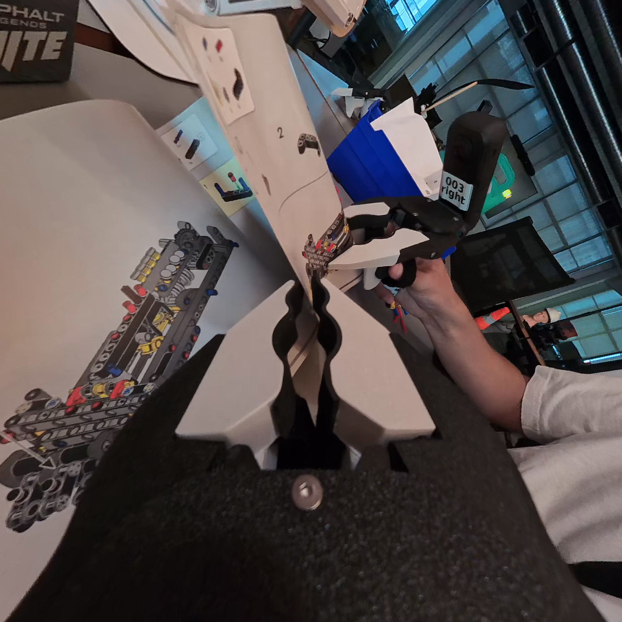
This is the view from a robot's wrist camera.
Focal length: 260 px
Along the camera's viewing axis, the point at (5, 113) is 0.140 m out.
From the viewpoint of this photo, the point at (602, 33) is 3.295 m away.
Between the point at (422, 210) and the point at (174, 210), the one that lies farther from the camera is the point at (422, 210).
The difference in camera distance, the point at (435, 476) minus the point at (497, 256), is -1.214 m.
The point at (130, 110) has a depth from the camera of 0.158 m.
